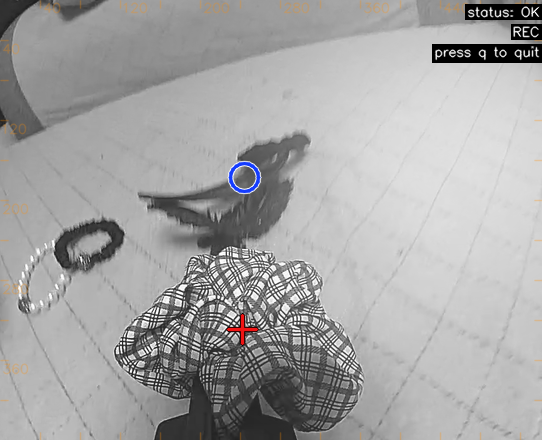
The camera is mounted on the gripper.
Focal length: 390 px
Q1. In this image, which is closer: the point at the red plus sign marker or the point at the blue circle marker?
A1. The point at the red plus sign marker, I think.

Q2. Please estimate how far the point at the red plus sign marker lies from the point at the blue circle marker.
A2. My estimate is 16.2cm.

